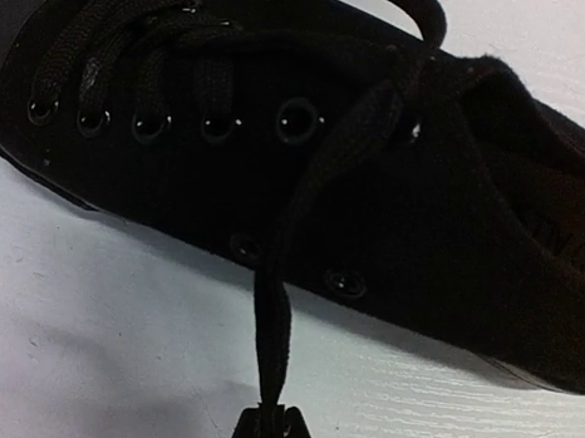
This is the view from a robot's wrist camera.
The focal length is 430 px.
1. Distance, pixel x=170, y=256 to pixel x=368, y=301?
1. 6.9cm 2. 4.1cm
1
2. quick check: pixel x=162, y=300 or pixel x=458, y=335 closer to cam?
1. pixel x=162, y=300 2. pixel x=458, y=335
2
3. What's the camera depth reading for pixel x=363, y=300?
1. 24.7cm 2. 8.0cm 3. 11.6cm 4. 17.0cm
2
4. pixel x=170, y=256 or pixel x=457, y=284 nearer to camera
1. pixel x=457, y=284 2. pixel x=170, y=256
1
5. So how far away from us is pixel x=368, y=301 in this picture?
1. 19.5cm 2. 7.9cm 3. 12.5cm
2
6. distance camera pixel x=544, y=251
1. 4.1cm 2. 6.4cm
2
